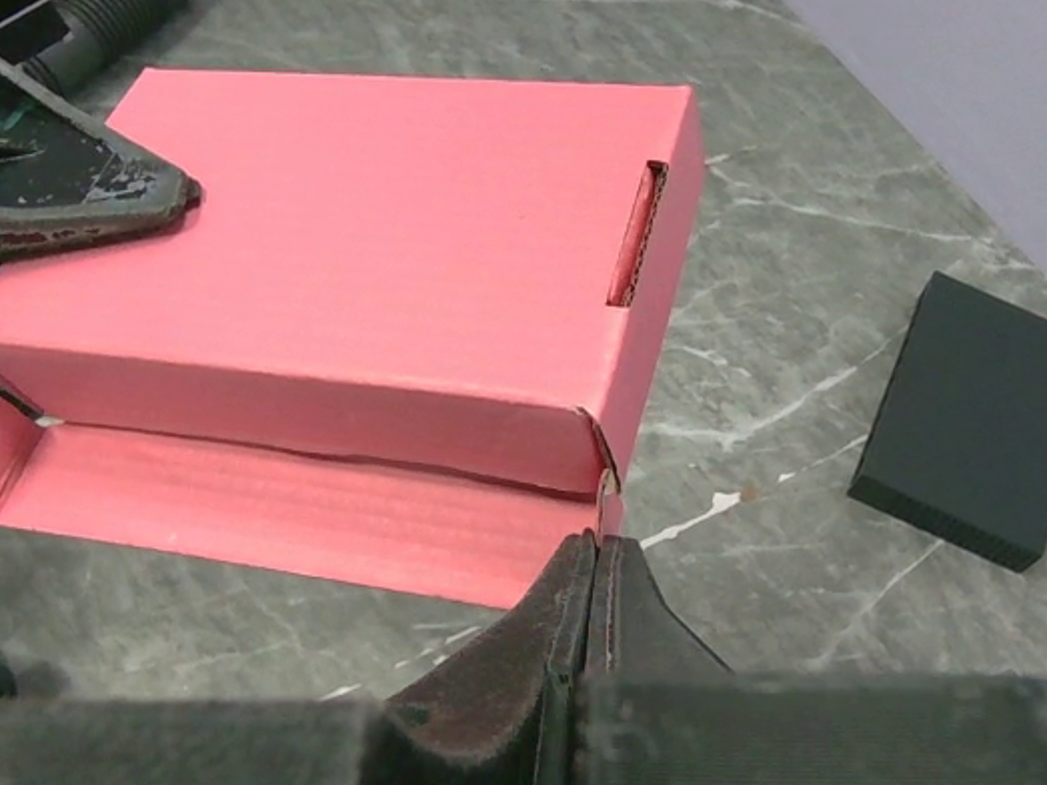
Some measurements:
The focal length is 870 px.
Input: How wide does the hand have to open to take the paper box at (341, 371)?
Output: 118 mm
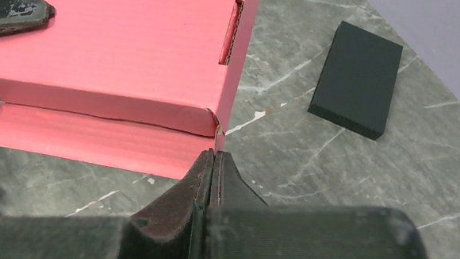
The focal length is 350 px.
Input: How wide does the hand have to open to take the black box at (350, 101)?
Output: 100 mm
